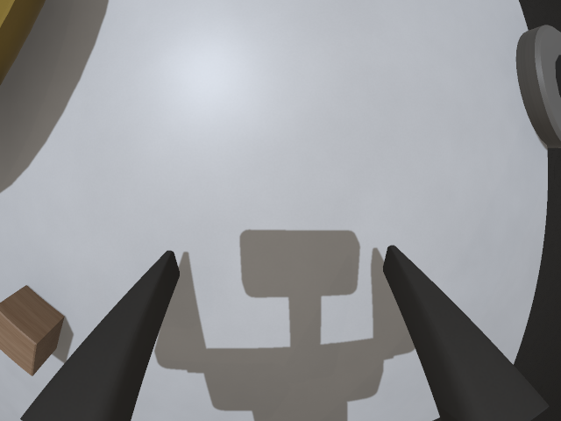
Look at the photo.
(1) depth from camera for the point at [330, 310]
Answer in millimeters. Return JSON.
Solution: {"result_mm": 135}
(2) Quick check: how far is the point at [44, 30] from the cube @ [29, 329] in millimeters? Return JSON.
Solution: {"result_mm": 155}
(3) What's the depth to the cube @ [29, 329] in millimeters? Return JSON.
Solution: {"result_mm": 93}
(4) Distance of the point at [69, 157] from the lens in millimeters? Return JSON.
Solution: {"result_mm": 107}
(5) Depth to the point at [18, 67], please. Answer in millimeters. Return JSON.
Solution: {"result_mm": 93}
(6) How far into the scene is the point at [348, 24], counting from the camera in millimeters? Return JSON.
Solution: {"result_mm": 111}
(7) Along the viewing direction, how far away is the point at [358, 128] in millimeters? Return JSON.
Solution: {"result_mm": 120}
